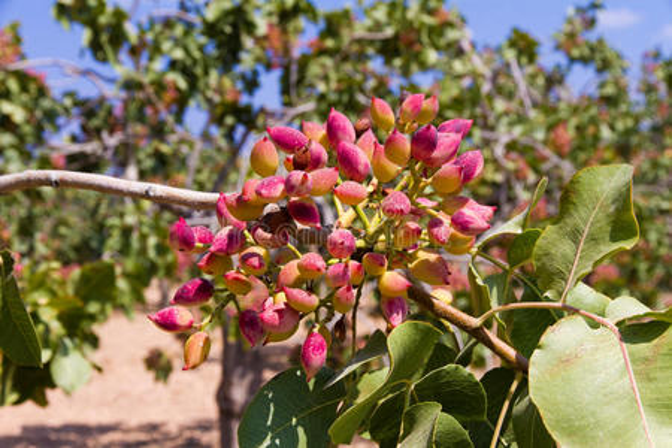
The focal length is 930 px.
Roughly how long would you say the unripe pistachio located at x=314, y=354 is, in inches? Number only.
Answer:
0.8
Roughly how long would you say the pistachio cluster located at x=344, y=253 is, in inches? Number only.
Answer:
6.1
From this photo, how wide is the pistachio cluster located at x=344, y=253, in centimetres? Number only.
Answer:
9.8
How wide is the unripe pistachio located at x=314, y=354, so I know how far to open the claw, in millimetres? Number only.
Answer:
10
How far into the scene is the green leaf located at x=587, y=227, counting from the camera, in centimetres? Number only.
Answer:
39.5
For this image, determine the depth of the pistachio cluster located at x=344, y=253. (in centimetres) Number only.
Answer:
37.4
